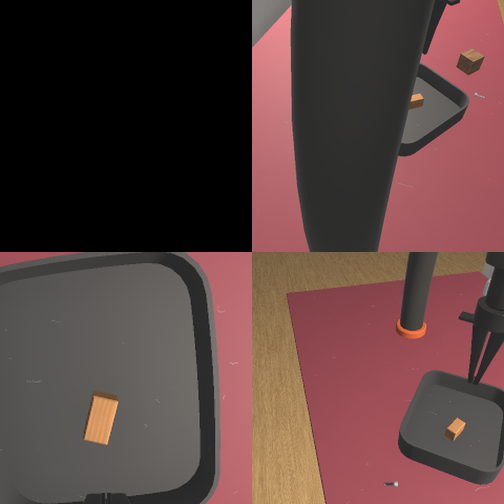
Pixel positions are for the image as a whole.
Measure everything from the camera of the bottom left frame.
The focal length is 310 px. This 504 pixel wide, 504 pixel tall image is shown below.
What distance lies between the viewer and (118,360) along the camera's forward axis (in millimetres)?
269

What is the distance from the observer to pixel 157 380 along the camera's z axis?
0.902 feet

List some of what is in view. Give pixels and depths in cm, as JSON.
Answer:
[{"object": "block", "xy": [100, 417], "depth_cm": 24.9}, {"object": "tray", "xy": [78, 350], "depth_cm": 26.5}]

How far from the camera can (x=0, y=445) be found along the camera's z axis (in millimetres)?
266

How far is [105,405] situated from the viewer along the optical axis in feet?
0.81

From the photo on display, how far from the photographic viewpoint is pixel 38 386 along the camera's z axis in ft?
0.88

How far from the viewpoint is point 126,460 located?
0.28 metres
